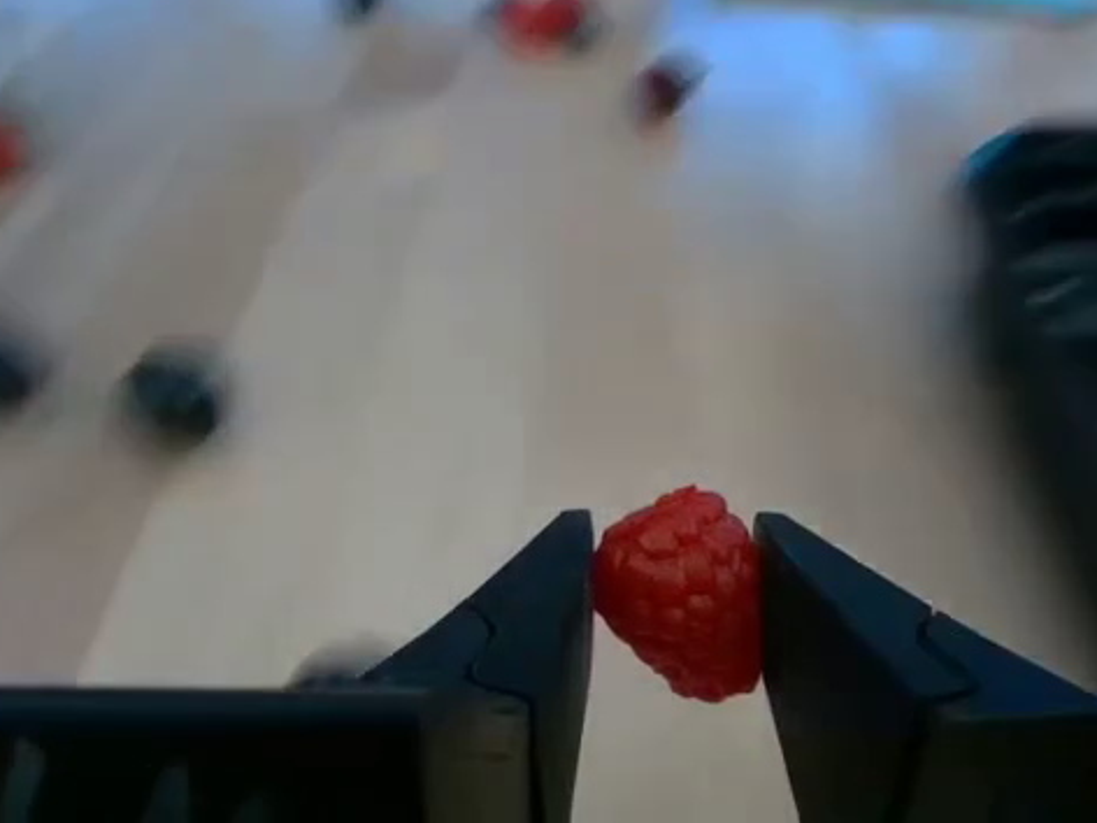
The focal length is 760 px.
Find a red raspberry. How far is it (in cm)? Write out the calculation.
Pixel: (677, 570)
Opposite edges: (676, 491), (676, 691)
Size in the image = 691 - 491 = 200 px
Real size ≈ 2.5 cm
Distance = focal length * real size / size in the image = 760 * 2.5 / 200 = 9.5 cm
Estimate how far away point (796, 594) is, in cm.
8.1
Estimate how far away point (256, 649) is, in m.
0.17
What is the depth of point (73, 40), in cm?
33.9
